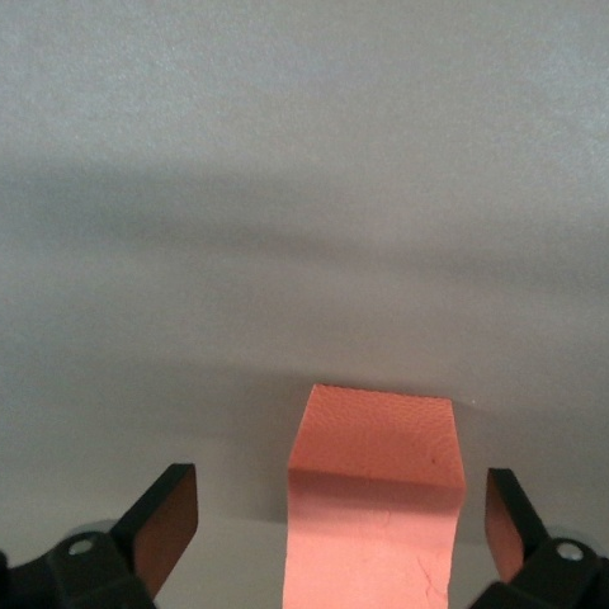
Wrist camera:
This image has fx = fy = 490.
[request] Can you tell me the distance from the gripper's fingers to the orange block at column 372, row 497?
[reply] About 0.6 inches.
